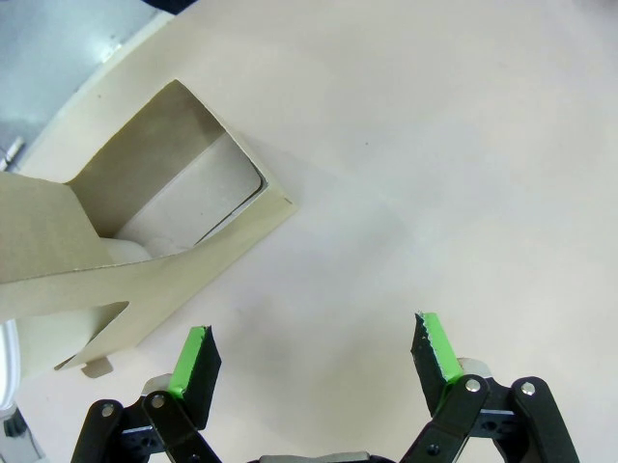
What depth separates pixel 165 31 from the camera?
10.88 inches

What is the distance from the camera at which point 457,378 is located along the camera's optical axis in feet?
0.31

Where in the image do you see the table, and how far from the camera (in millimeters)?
(463, 145), 231 millimeters

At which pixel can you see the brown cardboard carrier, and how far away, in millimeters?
(48, 251), 107 millimeters

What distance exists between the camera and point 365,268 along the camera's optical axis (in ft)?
0.77

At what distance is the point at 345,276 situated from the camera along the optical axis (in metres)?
0.24

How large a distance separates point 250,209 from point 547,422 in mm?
157

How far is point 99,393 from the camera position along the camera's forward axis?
257mm

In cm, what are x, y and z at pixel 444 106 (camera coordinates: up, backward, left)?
(9.7, -23.5, -10.1)

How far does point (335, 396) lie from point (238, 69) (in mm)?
263

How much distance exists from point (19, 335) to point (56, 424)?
0.907ft

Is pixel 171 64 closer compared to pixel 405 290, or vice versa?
pixel 405 290

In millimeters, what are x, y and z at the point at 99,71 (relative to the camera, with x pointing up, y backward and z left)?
(169, -285, 213)

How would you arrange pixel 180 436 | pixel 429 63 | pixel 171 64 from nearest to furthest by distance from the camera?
pixel 180 436, pixel 429 63, pixel 171 64

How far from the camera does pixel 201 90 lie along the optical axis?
0.868ft

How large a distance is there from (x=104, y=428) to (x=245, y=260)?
177mm

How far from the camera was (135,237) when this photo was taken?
10.25 inches

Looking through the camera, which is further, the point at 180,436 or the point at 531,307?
the point at 531,307

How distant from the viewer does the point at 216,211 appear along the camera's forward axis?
253 millimetres
